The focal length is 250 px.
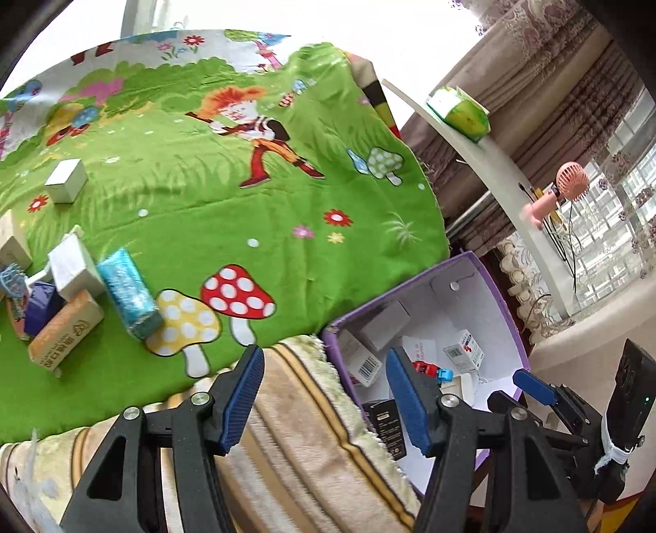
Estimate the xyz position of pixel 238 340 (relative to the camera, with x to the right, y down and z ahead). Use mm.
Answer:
(-68, 45, 189)

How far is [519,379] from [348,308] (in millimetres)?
196

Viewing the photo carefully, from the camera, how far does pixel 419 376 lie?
0.088 meters

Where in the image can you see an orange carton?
(66,333)

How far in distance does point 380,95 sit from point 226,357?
1.357ft

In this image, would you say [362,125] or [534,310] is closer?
[362,125]

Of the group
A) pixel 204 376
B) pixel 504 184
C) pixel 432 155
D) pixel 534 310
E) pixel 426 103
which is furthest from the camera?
pixel 534 310

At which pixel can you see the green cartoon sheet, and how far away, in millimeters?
(230,213), 239 millimeters

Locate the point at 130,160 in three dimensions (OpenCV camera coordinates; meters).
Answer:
(-0.243, -0.155, 0.221)

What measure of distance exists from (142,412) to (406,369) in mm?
102

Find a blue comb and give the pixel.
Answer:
(13, 282)

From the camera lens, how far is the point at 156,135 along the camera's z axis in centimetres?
25.3

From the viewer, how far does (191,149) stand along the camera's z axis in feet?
0.861

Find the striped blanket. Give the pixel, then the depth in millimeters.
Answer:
[303, 427], 125 millimeters

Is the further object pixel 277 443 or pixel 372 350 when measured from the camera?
pixel 372 350

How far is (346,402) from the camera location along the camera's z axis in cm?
15.9

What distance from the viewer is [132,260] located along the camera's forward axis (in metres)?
0.180

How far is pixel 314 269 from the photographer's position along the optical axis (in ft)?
0.792

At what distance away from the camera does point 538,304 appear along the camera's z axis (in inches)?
44.36

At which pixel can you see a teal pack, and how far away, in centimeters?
[129,292], 14.5 centimeters

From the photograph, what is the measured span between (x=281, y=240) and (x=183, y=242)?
96 mm

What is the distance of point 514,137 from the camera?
74.9 centimetres

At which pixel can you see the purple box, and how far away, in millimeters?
(498, 295), 347 millimeters
